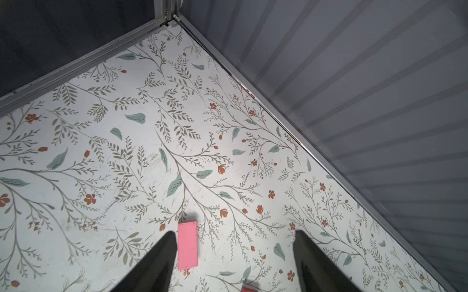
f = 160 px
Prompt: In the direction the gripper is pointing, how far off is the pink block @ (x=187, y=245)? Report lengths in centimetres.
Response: 9.5

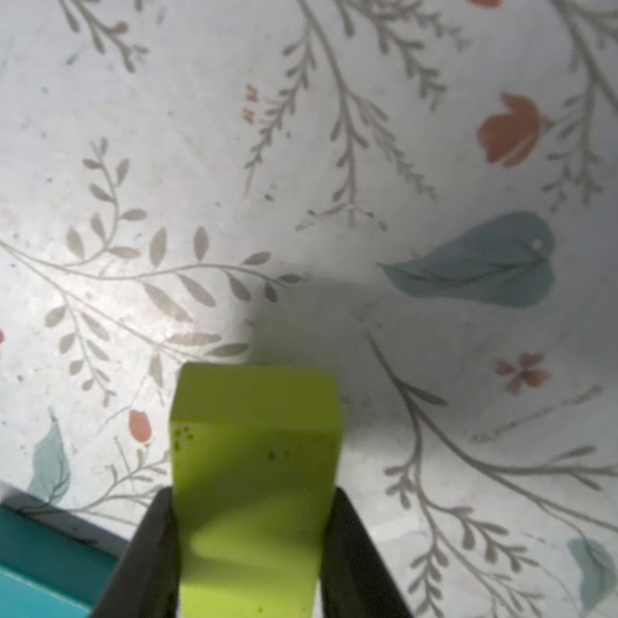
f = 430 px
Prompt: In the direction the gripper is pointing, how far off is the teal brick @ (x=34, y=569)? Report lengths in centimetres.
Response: 0.8

